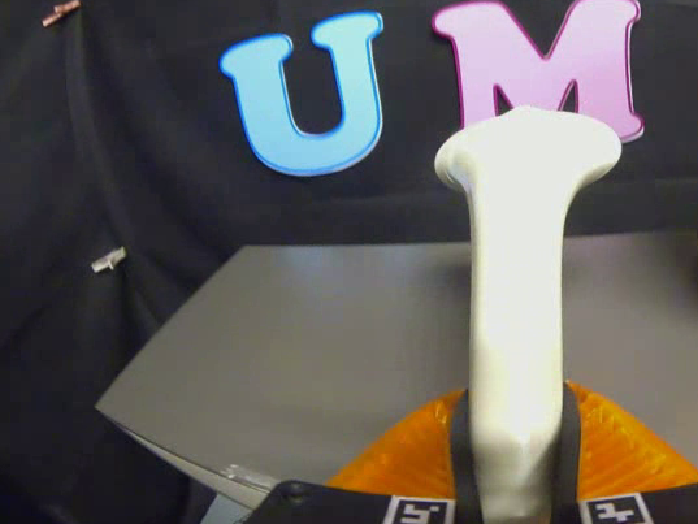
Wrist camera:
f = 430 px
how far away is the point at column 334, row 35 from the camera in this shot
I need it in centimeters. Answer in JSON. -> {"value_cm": 63.6}
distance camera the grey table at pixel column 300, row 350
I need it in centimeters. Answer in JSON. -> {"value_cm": 35.1}
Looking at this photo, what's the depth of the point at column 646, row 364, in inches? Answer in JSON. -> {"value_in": 8.7}
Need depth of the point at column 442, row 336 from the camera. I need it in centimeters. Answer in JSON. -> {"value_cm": 31.7}
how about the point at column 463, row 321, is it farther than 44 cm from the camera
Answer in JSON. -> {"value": false}
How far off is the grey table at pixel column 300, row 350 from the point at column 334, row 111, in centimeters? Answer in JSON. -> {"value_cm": 52.2}
